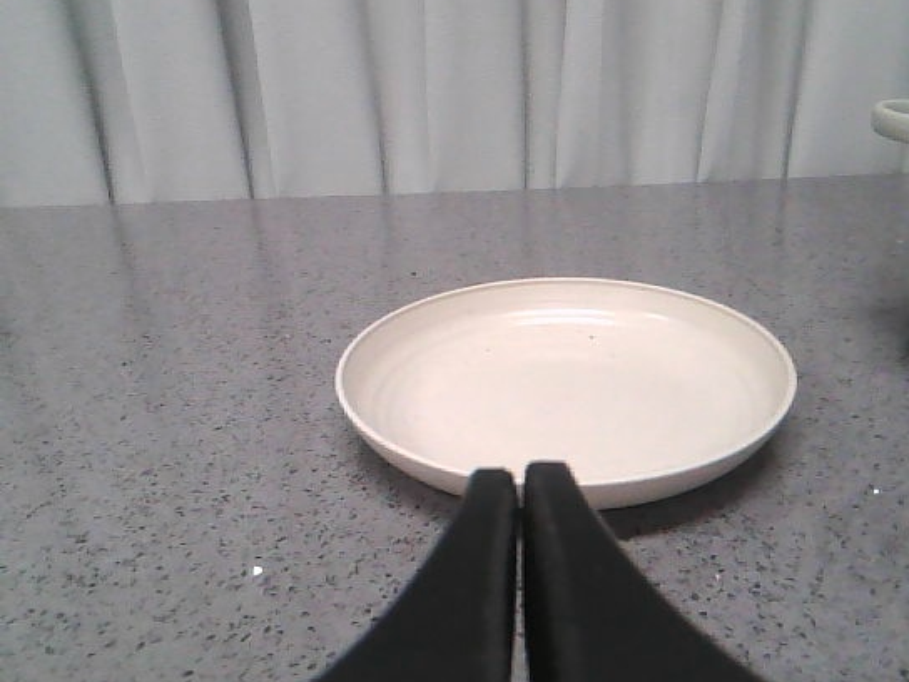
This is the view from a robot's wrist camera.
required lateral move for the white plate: Right.
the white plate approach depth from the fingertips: 23.9 centimeters.
